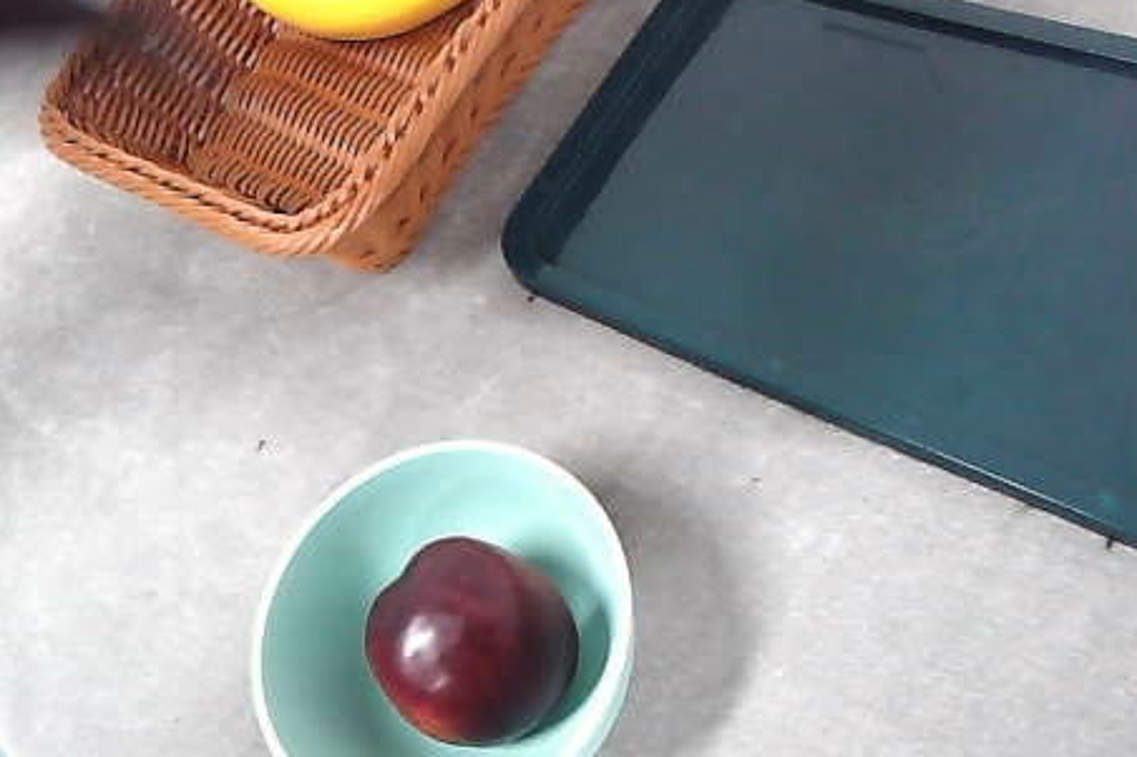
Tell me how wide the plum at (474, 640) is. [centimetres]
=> ~6.5 cm
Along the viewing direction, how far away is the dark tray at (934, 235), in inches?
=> ~15.0 in
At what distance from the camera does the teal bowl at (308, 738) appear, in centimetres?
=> ~34.3 cm
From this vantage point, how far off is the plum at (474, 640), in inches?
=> ~12.7 in
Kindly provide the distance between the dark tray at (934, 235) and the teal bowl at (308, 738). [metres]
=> ~0.262 m
